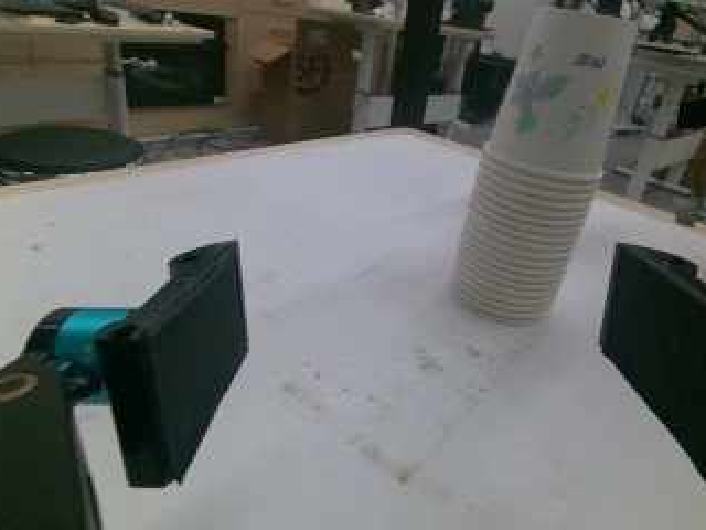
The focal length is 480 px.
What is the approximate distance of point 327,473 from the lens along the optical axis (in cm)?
19.4

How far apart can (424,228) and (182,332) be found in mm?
353

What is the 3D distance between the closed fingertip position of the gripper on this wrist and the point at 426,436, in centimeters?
12.5

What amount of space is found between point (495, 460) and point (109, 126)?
2.03m

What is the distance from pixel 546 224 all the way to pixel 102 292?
0.26 metres

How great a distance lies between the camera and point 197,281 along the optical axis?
3.34 inches

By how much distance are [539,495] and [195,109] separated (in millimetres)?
2781

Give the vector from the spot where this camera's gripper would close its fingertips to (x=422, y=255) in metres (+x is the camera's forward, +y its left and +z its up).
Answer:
(0.258, -0.038, 0.015)

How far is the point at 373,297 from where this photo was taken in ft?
1.02

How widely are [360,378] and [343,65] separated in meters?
2.60

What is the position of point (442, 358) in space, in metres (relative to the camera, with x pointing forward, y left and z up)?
(0.263, -0.050, -0.052)

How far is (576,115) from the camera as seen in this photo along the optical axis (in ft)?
0.80

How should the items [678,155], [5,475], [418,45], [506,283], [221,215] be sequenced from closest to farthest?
[5,475] → [506,283] → [221,215] → [418,45] → [678,155]

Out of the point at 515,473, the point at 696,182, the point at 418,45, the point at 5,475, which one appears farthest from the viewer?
the point at 696,182

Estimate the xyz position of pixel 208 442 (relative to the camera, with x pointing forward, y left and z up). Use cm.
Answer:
(20.2, 5.9, -7.4)

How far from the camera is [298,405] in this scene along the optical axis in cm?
22.4

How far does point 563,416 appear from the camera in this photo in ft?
0.77

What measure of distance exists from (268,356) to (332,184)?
26.5 centimetres

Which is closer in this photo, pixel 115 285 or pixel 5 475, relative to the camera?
pixel 5 475

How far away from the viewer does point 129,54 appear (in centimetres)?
221.8

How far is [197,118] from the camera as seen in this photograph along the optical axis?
2.67 m

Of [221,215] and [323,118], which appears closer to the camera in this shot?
[221,215]

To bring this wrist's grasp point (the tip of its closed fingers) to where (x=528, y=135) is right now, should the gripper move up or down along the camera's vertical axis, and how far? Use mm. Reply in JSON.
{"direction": "up", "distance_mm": 78}

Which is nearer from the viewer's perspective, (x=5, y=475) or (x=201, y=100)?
(x=5, y=475)

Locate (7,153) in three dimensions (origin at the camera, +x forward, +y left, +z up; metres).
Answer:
(1.020, 0.707, 0.229)

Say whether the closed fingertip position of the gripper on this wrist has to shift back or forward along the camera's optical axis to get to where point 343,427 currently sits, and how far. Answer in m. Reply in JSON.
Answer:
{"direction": "forward", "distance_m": 0.103}

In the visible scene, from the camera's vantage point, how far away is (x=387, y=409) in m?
0.23
